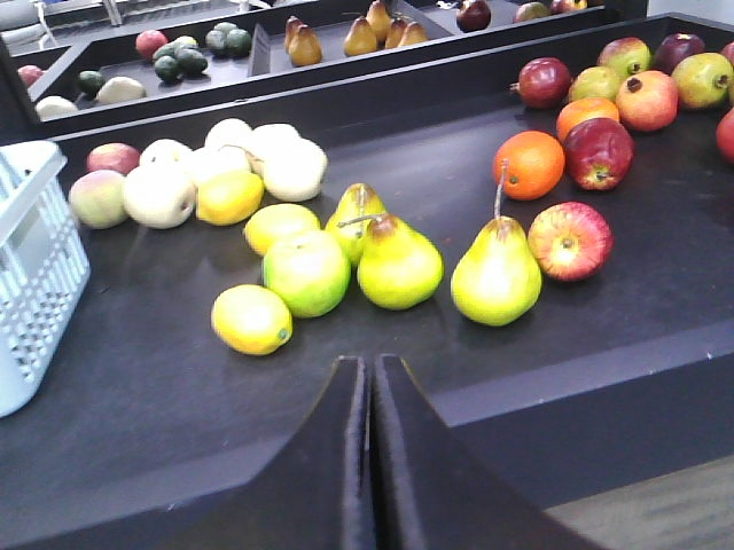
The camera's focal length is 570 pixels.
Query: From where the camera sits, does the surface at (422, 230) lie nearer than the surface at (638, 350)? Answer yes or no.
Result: no
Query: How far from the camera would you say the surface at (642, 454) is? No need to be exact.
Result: It's 376 millimeters away.
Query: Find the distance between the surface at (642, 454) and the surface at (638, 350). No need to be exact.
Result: It's about 79 millimeters.
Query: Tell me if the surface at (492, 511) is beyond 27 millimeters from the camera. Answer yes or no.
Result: yes
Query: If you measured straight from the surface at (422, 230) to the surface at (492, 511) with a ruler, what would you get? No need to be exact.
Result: About 585 millimeters.
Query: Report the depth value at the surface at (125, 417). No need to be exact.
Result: The depth is 464 millimeters.
